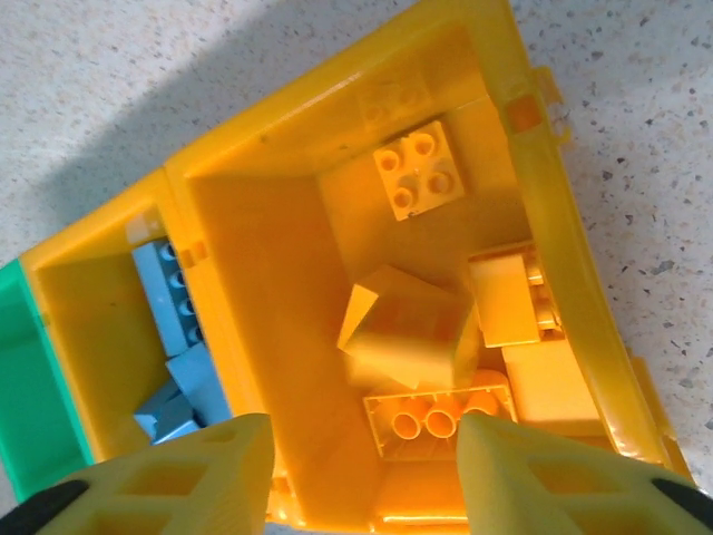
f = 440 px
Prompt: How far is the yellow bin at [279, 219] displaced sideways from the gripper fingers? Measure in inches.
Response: Left 1.4 in

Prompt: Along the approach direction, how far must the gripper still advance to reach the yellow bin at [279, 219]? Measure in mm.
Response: 103 mm

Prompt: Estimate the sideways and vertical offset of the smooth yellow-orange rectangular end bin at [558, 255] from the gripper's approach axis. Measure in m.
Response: Right 0.044 m and up 0.032 m

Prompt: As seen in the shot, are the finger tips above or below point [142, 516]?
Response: Above

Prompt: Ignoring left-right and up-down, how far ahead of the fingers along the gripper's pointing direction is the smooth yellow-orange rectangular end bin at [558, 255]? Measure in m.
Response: 0.022 m

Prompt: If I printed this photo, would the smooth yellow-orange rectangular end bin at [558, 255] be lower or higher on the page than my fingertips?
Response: Higher

